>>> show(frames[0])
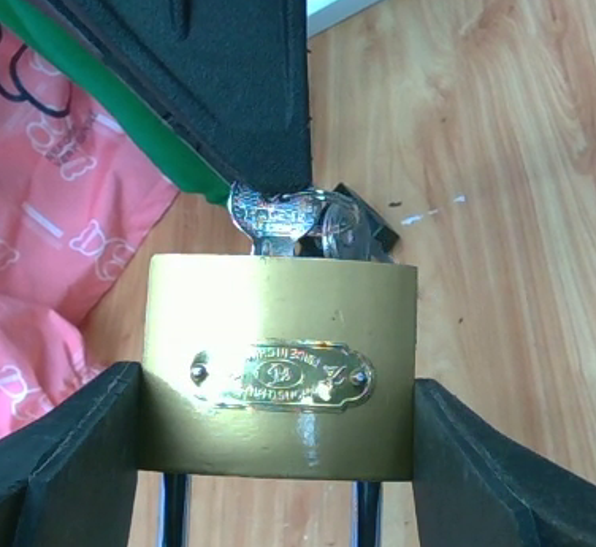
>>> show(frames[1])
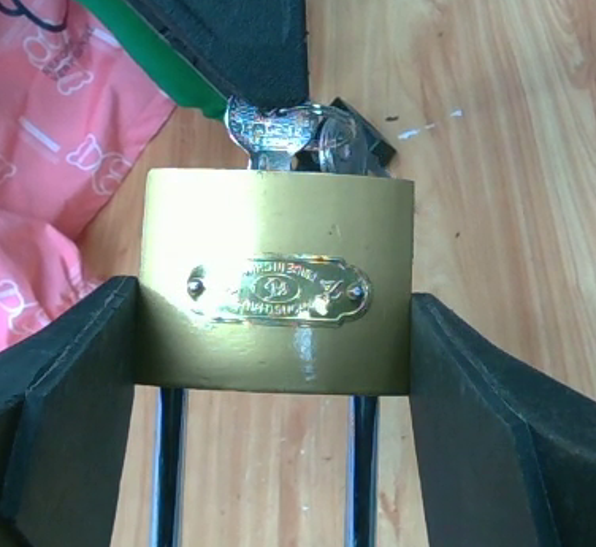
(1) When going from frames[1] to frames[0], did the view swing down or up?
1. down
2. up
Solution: 2. up
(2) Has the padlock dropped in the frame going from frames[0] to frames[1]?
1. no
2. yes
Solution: 1. no
